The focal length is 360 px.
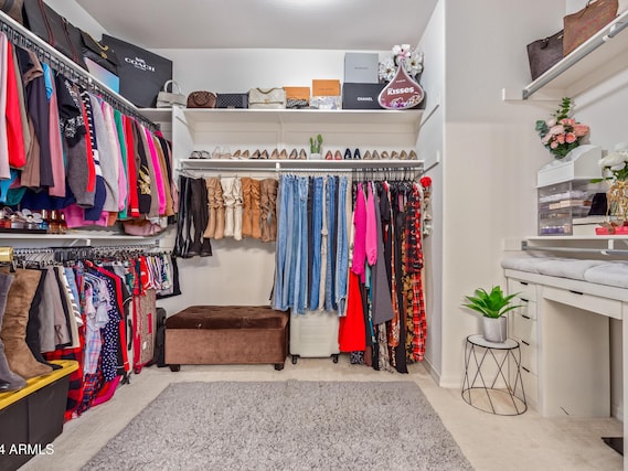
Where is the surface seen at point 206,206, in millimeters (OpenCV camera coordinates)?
(-867, -234, 2972)

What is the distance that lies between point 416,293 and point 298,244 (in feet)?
3.05

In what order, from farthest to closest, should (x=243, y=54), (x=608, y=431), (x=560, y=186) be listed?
(x=243, y=54) → (x=560, y=186) → (x=608, y=431)

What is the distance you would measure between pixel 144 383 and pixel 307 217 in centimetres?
158

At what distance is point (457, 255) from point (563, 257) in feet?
2.06

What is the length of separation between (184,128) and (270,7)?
116cm

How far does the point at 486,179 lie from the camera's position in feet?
7.61

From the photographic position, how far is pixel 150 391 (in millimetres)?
2342

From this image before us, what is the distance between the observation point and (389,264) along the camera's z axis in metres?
2.61

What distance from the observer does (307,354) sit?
2.81 m

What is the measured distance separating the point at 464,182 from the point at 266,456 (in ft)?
6.31

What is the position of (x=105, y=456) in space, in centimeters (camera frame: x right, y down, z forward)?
(-93, 98, 164)

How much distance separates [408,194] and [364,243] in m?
0.49

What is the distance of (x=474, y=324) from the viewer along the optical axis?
2.33m

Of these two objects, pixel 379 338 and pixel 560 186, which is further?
pixel 379 338

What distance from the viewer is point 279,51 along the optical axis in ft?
10.6

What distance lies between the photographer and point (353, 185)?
2783 mm

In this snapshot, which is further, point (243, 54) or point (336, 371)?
point (243, 54)

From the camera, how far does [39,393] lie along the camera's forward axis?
1651mm

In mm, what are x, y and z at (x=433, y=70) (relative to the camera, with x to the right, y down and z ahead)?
(859, -1189, 2558)

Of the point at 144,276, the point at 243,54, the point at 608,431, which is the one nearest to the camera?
the point at 608,431

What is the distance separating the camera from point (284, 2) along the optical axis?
8.45 ft

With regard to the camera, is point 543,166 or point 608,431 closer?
point 608,431
